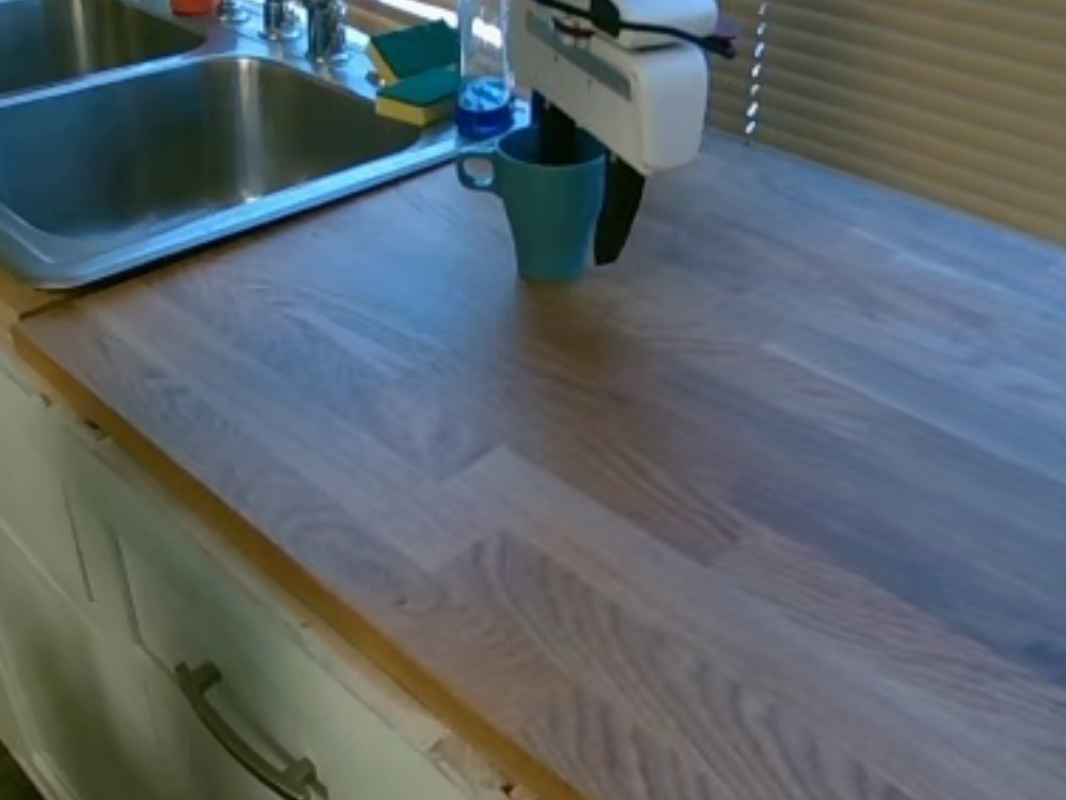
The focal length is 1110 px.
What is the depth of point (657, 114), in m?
0.648
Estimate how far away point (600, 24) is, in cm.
65.0
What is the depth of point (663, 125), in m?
0.653
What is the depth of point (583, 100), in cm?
72.2
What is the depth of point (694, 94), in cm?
65.4
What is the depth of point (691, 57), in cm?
65.0
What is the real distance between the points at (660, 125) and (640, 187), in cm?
8.2
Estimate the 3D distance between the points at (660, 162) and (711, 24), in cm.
8.4
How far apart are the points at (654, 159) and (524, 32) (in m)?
0.175
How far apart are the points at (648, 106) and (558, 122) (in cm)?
14.8
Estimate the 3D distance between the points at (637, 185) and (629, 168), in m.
0.022
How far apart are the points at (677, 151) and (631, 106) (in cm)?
3.9
